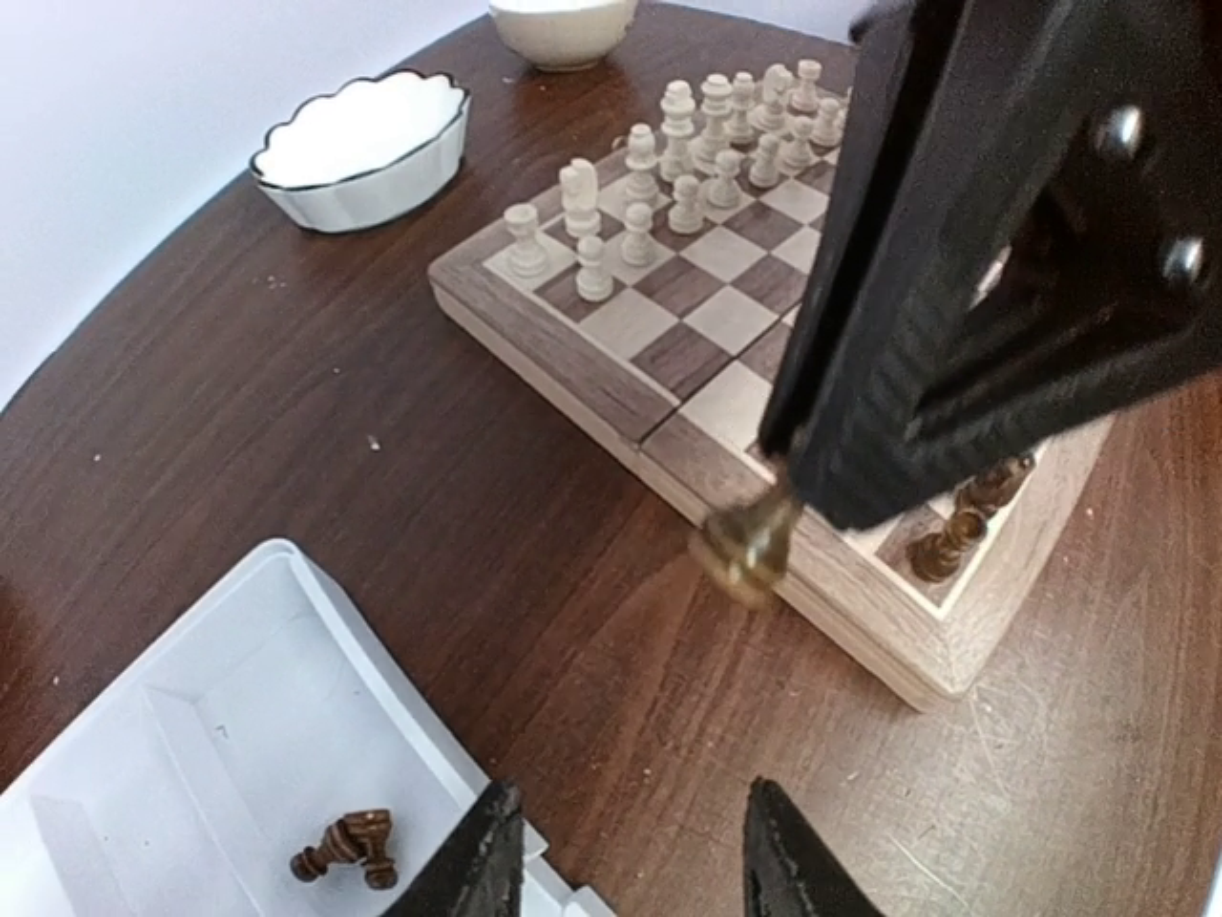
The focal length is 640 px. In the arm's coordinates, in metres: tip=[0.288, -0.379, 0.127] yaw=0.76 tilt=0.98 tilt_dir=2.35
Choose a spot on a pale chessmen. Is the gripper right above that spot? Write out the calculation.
Pale chessmen: at (684, 218)
Where the gripper would land: (644, 821)
Error right in the image: about 0.021 m
Error up in the image: about 0.246 m
Image right, in the arm's axes = (cos(yaw), sin(yaw)) = (cos(0.76), sin(0.76)) = (0.725, 0.689)
Image up, in the arm's axes = (-sin(yaw), cos(yaw)) = (-0.689, 0.725)
Move = error right * image right + error up * image up = 0.021 * (0.725, 0.689) + 0.246 * (-0.689, 0.725) = (-0.154, 0.193) m
Goal = tip + move = (0.288, -0.379) + (-0.154, 0.193) = (0.134, -0.186) m
Distance to move = sqrt((-0.154)^2 + 0.193^2) = 0.247 m
Lined up (within 0.02 m)? 0.247 >= 0.02, so no
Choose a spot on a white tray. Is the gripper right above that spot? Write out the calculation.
White tray: at (264, 721)
Where the gripper would land: (644, 821)
Error right in the image: about -0.141 m
Error up in the image: about 0.024 m
Image right, in the arm's axes = (cos(yaw), sin(yaw)) = (cos(0.76), sin(0.76)) = (0.725, 0.689)
Image up, in the arm's axes = (-sin(yaw), cos(yaw)) = (-0.689, 0.725)
Move = error right * image right + error up * image up = -0.141 * (0.725, 0.689) + 0.024 * (-0.689, 0.725) = (-0.119, -0.080) m
Goal = tip + move = (0.288, -0.379) + (-0.119, -0.080) = (0.169, -0.459) m
Distance to move = sqrt((-0.119)^2 + (-0.080)^2) = 0.143 m
Lined up (within 0.02 m)? 0.143 >= 0.02, so no
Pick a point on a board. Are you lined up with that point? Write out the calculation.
Board: at (663, 367)
Where the gripper would land: (644, 821)
Error right in the image: about 0.009 m
Error up in the image: about 0.161 m
Image right, in the arm's axes = (cos(yaw), sin(yaw)) = (cos(0.76), sin(0.76)) = (0.725, 0.689)
Image up, in the arm's axes = (-sin(yaw), cos(yaw)) = (-0.689, 0.725)
Move = error right * image right + error up * image up = 0.009 * (0.725, 0.689) + 0.161 * (-0.689, 0.725) = (-0.104, 0.123) m
Goal = tip + move = (0.288, -0.379) + (-0.104, 0.123) = (0.184, -0.256) m
Distance to move = sqrt((-0.104)^2 + 0.123^2) = 0.161 m
Lined up (within 0.02 m)? 0.161 >= 0.02, so no
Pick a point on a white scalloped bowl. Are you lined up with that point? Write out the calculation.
White scalloped bowl: at (371, 151)
Where the gripper would land: (644, 821)
Error right in the image: about -0.180 m
Error up in the image: about 0.377 m
Image right, in the arm's axes = (cos(yaw), sin(yaw)) = (cos(0.76), sin(0.76)) = (0.725, 0.689)
Image up, in the arm's axes = (-sin(yaw), cos(yaw)) = (-0.689, 0.725)
Move = error right * image right + error up * image up = -0.180 * (0.725, 0.689) + 0.377 * (-0.689, 0.725) = (-0.390, 0.149) m
Goal = tip + move = (0.288, -0.379) + (-0.390, 0.149) = (-0.102, -0.230) m
Distance to move = sqrt((-0.390)^2 + 0.149^2) = 0.417 m
Lined up (within 0.02 m)? 0.417 >= 0.02, so no
